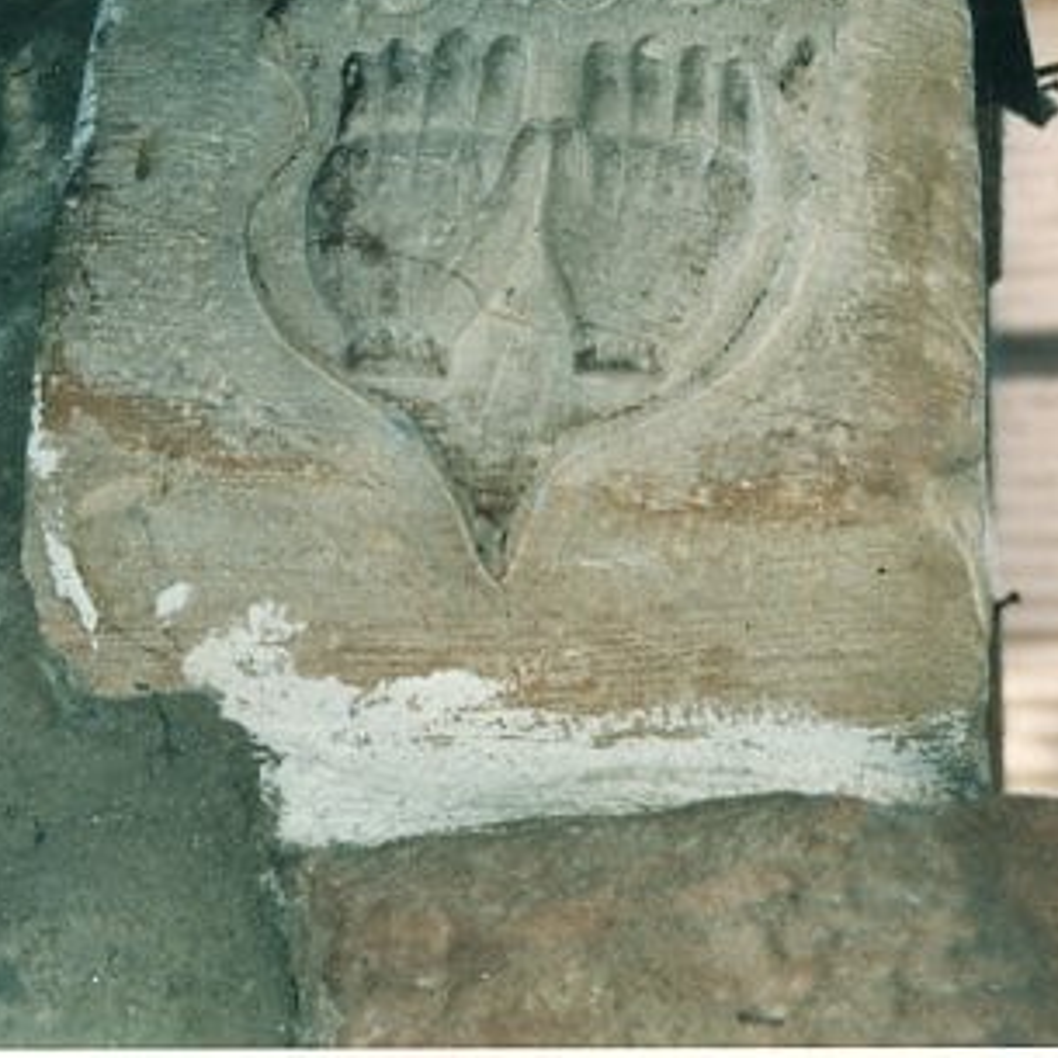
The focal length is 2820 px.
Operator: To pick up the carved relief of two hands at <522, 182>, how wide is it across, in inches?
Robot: 7.4 inches
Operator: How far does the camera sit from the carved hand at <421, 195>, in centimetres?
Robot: 118.4 centimetres
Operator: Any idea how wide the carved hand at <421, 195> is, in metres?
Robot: 0.090 metres
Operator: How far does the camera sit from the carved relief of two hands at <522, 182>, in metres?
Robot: 1.181 metres
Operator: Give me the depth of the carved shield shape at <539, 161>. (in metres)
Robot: 1.184 metres
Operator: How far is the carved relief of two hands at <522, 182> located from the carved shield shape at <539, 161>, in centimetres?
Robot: 1.2 centimetres
